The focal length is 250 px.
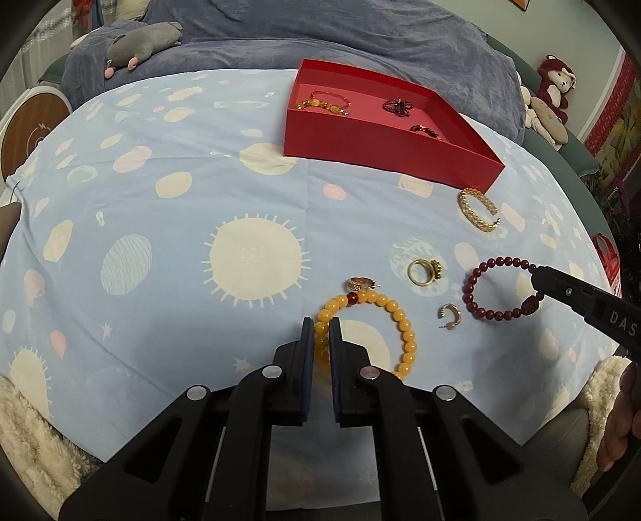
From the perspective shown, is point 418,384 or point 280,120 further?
point 280,120

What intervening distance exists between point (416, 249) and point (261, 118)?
0.736 ft

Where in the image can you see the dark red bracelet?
[467,289]

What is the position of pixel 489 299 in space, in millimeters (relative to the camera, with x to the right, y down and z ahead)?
(139, 33, 168)

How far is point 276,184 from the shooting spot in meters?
0.191

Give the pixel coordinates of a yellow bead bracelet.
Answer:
(405, 321)

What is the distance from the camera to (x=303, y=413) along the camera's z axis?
6.6 centimetres

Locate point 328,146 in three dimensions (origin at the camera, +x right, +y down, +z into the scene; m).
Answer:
(0.006, -0.102, 0.205)

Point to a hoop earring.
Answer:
(451, 315)

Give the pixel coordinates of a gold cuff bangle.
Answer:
(469, 209)

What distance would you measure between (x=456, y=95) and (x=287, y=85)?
86.8 cm

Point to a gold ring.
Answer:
(436, 267)

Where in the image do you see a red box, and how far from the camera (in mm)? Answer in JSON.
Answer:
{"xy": [385, 148], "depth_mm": 205}

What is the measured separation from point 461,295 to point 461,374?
0.061m

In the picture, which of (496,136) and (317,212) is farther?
(496,136)

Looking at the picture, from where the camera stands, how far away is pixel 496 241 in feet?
0.686

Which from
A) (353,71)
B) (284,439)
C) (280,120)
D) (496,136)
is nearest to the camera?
(284,439)

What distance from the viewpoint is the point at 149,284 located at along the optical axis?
0.421 feet

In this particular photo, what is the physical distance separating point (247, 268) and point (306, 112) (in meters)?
0.132

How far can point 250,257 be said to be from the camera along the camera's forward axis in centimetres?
15.3

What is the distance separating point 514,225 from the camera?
23.5cm

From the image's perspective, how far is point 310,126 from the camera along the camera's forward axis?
7.35 inches

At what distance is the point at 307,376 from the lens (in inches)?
3.19
